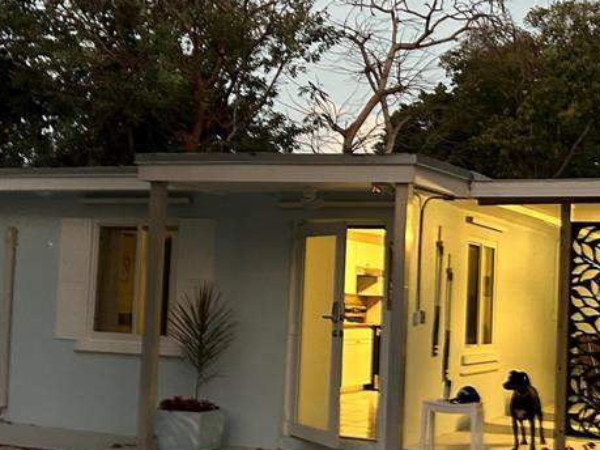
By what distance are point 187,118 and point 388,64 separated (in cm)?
372

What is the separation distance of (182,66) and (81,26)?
1.99 metres

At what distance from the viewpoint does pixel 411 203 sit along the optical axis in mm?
7581

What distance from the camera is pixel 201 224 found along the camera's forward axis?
9.07 meters

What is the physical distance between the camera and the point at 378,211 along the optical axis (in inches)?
328

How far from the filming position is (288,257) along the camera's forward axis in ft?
28.7

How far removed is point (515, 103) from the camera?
18.5 m

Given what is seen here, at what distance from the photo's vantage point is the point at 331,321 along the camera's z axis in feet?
27.9

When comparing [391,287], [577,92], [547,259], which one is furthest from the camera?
[577,92]

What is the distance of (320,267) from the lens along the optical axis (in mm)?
8650

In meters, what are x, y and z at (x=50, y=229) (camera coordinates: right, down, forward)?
(-2.30, 0.05, 9.81)

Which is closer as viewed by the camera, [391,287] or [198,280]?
[391,287]

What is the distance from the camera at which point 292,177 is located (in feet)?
24.3

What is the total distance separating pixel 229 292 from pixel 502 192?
2513 mm

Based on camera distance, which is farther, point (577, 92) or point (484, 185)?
point (577, 92)

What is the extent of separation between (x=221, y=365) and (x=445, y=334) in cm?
198

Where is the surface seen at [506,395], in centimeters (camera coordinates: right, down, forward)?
(218, 180, 1076)

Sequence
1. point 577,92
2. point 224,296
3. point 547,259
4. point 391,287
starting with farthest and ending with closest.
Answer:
1. point 577,92
2. point 547,259
3. point 224,296
4. point 391,287

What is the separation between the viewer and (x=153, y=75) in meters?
17.9

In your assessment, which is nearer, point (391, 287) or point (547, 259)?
point (391, 287)

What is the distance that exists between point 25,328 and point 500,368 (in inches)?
186

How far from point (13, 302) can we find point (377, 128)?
10566mm

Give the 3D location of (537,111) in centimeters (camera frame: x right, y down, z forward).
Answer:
(405, -193, 1739)
